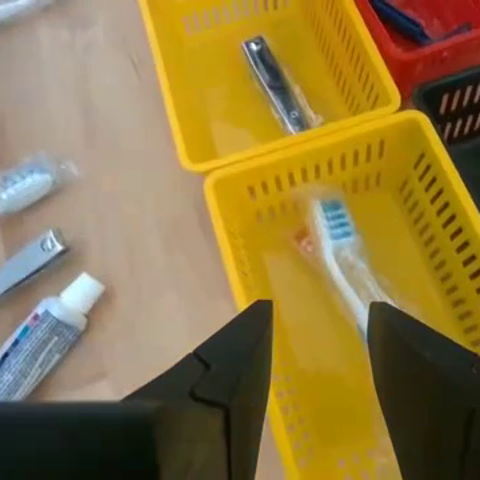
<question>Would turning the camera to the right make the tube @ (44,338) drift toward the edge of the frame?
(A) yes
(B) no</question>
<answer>(A)</answer>
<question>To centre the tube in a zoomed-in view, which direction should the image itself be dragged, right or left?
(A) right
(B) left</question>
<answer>(A)</answer>
